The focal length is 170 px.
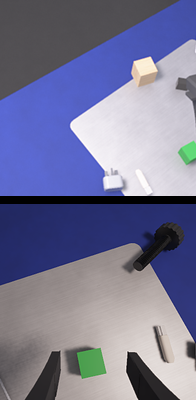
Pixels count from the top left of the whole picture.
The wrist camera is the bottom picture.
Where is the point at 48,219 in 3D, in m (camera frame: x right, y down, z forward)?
(-0.101, -0.168, 0.334)

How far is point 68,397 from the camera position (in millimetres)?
242

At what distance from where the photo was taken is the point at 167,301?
0.308m

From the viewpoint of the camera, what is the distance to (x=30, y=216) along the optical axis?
332mm

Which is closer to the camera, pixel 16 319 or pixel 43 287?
pixel 16 319

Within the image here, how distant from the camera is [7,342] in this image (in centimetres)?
25.3

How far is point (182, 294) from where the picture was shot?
0.316m

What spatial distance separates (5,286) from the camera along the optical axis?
11.02 inches

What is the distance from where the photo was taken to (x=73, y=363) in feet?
0.843

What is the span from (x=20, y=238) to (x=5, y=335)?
0.188 meters

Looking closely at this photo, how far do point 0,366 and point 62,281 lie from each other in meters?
0.170

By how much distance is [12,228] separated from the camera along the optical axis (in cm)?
31.8

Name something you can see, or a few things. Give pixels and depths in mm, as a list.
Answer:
- plug [165,344]: 272 mm
- block [91,363]: 229 mm
- bolt [167,238]: 308 mm

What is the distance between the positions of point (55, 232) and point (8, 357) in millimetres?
243

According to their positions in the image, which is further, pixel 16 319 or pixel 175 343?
pixel 175 343

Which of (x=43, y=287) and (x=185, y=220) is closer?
(x=43, y=287)

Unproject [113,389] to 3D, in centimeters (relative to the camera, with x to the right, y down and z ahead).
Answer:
(2.2, 12.9, 25.3)

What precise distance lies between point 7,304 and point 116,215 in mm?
278
